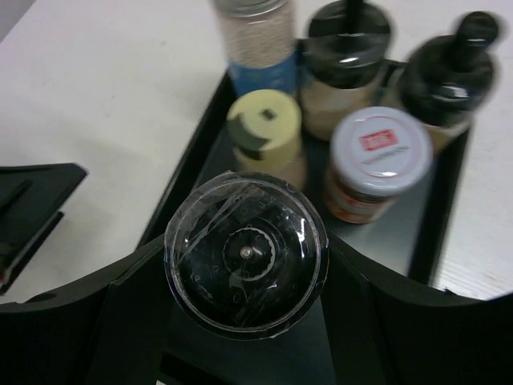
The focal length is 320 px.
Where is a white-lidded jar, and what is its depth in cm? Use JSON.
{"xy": [380, 150], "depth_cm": 20.3}
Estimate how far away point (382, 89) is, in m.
0.318
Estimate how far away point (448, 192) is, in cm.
26.7
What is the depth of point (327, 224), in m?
0.287
